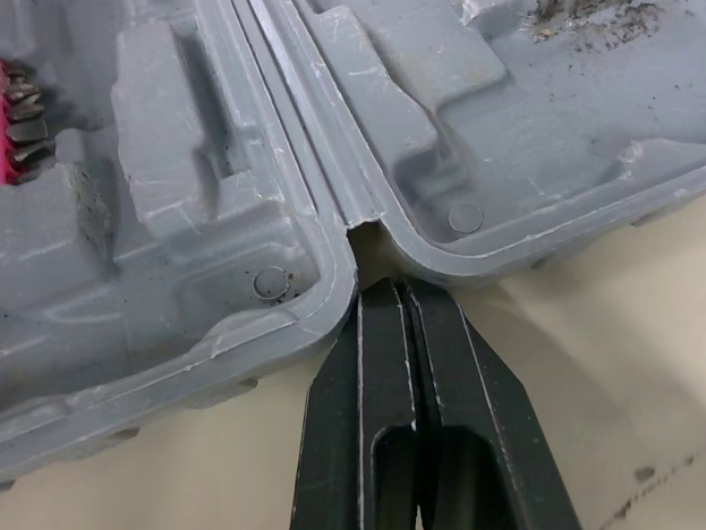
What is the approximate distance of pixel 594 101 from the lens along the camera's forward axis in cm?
11.3

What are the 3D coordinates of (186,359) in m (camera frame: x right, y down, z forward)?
(-0.029, 0.017, 0.078)

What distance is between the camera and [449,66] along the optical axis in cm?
11.4

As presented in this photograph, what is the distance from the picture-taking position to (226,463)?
0.086m

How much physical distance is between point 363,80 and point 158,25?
0.202 feet

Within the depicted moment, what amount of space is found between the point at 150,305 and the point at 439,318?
6.9 cm

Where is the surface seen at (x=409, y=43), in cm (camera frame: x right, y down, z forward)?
(1.5, -5.9, 11.8)

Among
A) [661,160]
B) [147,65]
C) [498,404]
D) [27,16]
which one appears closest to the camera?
[498,404]

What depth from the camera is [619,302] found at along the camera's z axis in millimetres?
96

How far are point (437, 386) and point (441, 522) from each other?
0.019m

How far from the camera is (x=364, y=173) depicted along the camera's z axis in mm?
92

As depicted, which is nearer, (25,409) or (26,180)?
(25,409)

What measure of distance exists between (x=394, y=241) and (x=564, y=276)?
40mm

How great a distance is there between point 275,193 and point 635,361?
8.5 cm

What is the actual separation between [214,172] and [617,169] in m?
0.090

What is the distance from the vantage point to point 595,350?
0.306 feet

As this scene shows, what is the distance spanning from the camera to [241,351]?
78 millimetres

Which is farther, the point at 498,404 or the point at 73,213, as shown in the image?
the point at 73,213

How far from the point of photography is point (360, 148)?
0.095 metres

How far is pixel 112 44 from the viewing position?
0.450 ft

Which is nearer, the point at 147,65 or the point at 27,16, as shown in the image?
the point at 147,65

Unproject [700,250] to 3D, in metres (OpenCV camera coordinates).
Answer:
(0.076, -0.003, 0.096)

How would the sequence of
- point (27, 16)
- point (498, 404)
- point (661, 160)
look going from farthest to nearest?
point (27, 16), point (661, 160), point (498, 404)
